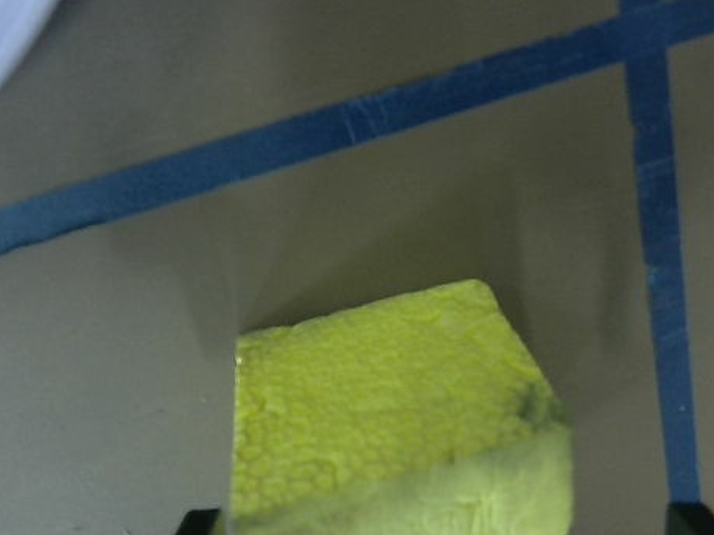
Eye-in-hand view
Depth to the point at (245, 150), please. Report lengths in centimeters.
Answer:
It's 15.0 centimeters away.
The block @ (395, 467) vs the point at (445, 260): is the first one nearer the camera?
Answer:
yes
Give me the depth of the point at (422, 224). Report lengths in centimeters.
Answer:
Roughly 16.3 centimeters.
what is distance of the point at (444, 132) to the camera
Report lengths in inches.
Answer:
Depth: 6.1 inches.
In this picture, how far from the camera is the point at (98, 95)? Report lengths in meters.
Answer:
Roughly 0.142 meters from the viewpoint.
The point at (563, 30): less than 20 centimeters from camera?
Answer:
yes
